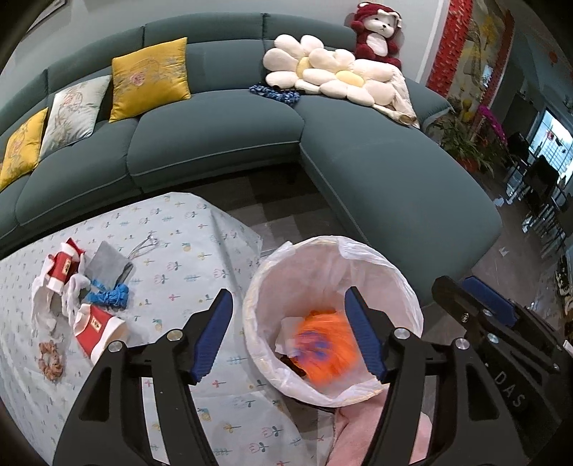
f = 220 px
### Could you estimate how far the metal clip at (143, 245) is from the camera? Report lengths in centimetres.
32.5 centimetres

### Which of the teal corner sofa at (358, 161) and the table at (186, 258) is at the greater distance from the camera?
the teal corner sofa

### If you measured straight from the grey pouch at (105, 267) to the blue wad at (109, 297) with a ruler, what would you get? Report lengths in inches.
2.8 inches

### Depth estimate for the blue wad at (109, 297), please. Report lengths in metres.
0.242 metres

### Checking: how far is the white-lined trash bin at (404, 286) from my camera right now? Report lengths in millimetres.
305 millimetres

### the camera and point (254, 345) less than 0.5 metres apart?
yes

